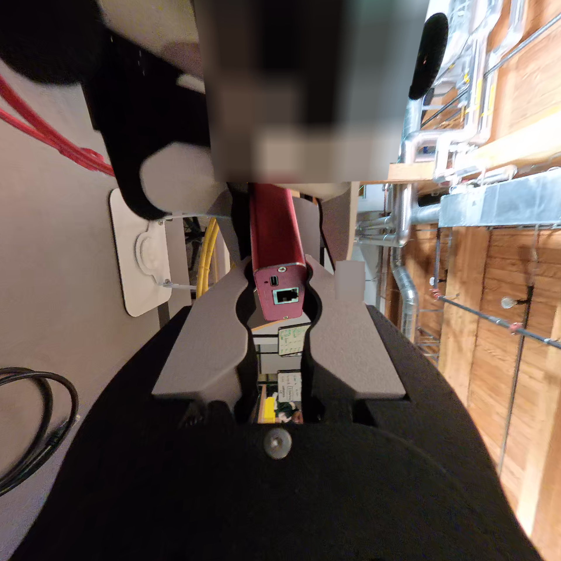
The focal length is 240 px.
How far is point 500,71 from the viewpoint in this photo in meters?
2.592

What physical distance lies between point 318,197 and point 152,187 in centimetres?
7.2

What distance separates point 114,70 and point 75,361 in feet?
1.192

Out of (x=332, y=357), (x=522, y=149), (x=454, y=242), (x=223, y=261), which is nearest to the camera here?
(x=332, y=357)

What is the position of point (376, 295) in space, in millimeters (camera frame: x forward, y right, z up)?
(4753, 1944, -298)

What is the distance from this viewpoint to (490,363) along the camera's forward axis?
2879 millimetres

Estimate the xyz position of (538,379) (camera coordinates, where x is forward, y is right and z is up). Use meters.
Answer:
(2.343, 2.570, -0.987)

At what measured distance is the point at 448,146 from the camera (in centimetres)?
235.4

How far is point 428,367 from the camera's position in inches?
2.76

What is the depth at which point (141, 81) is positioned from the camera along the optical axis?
0.276ft

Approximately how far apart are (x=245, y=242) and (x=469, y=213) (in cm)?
261.0

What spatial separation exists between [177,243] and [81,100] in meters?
0.327

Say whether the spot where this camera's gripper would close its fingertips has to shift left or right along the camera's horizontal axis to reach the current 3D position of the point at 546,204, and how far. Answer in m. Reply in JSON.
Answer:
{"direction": "right", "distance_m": 1.645}

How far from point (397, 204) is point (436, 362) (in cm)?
254.5

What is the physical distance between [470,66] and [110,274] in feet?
11.639

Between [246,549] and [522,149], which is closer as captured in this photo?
[246,549]

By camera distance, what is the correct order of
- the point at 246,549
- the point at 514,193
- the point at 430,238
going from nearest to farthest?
1. the point at 246,549
2. the point at 514,193
3. the point at 430,238

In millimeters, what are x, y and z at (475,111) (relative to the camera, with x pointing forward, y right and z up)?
(2296, 1906, 1652)

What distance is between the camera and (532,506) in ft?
6.796

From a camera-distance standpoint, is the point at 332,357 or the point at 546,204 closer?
the point at 332,357

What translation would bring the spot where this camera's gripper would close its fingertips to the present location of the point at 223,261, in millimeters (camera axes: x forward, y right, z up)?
(268, -102, 20)

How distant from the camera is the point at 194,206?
4.63 inches

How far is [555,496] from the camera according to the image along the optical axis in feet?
6.563

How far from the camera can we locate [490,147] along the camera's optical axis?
215.1cm

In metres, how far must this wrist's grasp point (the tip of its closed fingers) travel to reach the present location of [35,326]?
0.303

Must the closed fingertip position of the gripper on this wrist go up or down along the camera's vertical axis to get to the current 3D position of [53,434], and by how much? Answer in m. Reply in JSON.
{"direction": "down", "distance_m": 0.194}

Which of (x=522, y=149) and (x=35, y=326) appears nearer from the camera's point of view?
(x=35, y=326)
